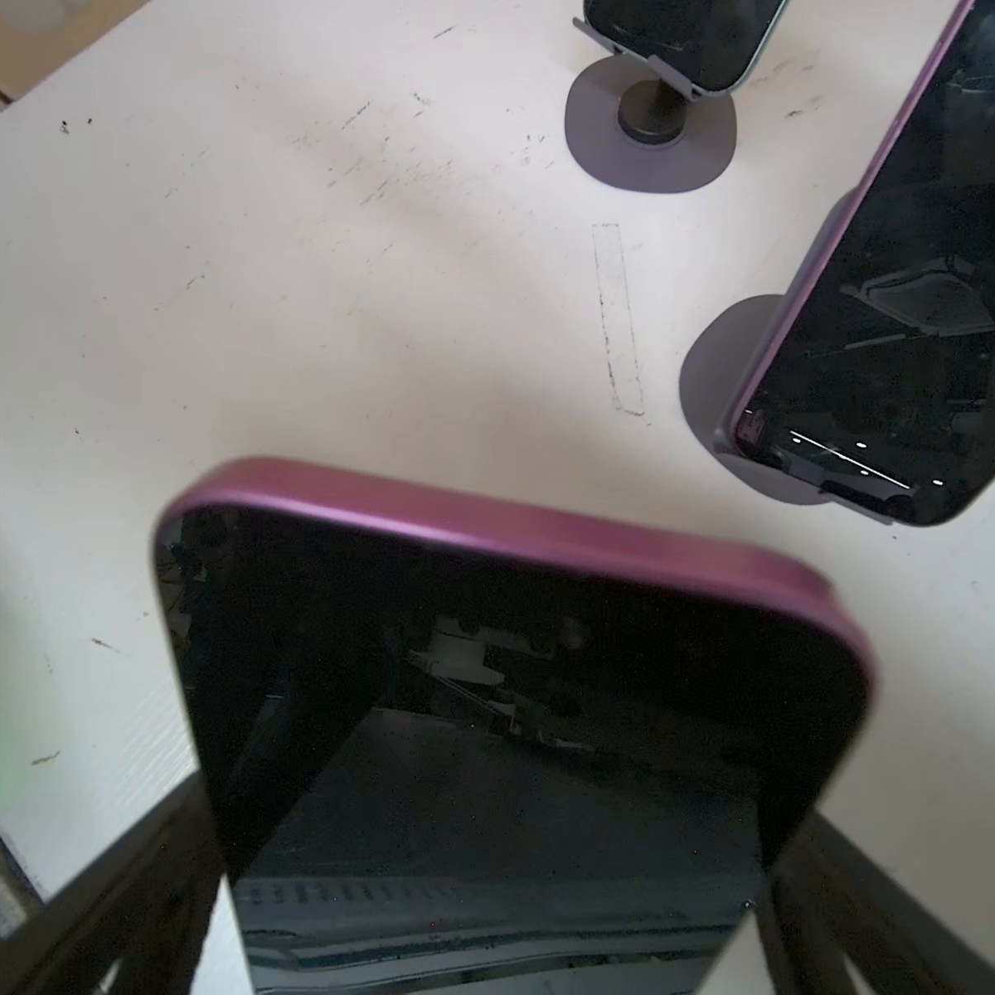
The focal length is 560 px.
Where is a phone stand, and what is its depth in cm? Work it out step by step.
Location: (653, 133)
Edge pixels: (569, 90), (726, 166)
Size in pixels = √((726 - 569)² + (166 - 90)²) = 174 px
Real size ≈ 8.5 cm
Depth = focal length × real size / size in pixels = 560 × 8.5 / 174 = 27.4 cm
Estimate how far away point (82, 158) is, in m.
0.279
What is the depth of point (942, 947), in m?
0.062
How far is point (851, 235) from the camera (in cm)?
14.4
